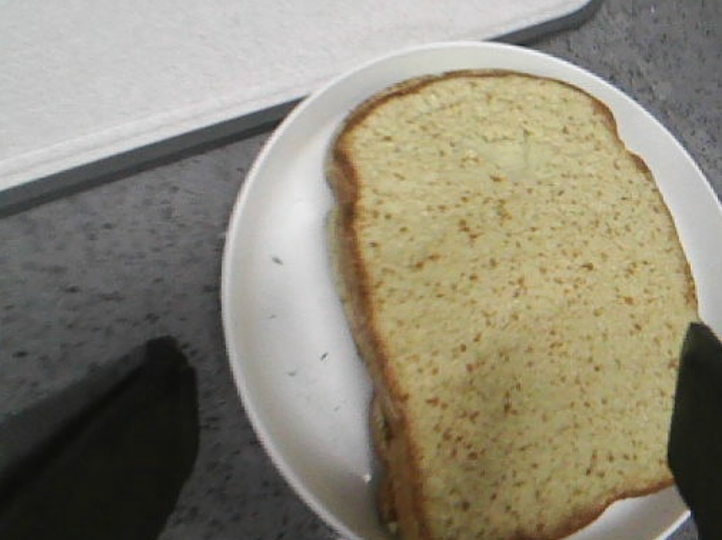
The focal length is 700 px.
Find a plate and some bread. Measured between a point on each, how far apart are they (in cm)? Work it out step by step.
Plate: at (298, 366), depth ~ 21.4 cm
Bread: at (516, 280), depth ~ 21.5 cm
Offset in the image plane ~ 7.2 cm
Depth offset = 21.5 - 21.4 = 0.1 cm
Straight-line distance = sqrt(offset in the image plane**2 + depth offset**2) = sqrt(7.2**2 + 0.1**2) = 7.2 cm
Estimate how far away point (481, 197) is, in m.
0.222
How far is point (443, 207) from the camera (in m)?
0.217
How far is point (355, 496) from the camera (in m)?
0.200
